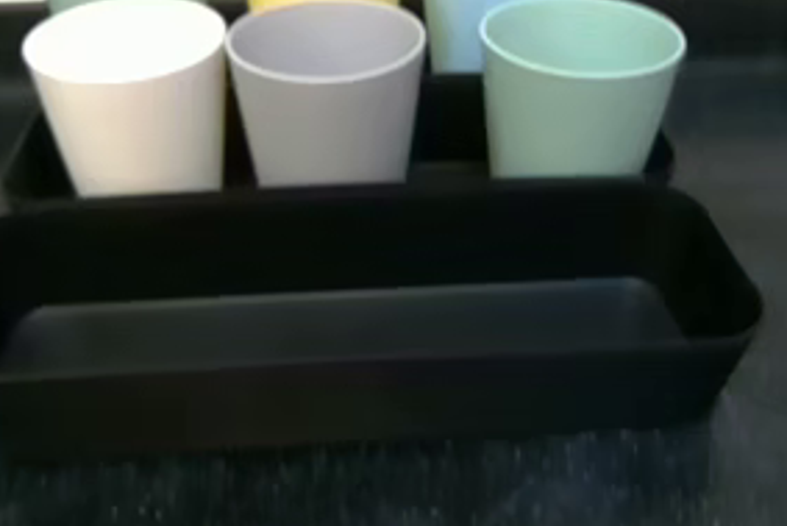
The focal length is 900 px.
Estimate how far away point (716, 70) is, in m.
0.504
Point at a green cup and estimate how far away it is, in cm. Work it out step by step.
Position in the image: (549, 118)
Edge pixels: (486, 87), (672, 82)
Size in pixels = √((672 − 486)² + (87 − 82)²) = 186 px
Actual size ≈ 6.5 cm
Depth = focal length × actual size / size in pixels = 900 × 6.5 / 186 = 31.5 cm
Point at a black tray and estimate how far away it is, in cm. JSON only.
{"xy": [518, 307], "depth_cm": 33.4}
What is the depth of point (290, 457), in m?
0.279
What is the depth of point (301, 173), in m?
0.341
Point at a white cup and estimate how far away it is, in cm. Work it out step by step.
Position in the image: (165, 118)
Edge pixels: (40, 96), (223, 96)
Size in pixels = 223 − 40 = 183 px
Actual size ≈ 6.5 cm
Depth = focal length × actual size / size in pixels = 900 × 6.5 / 183 = 32.0 cm
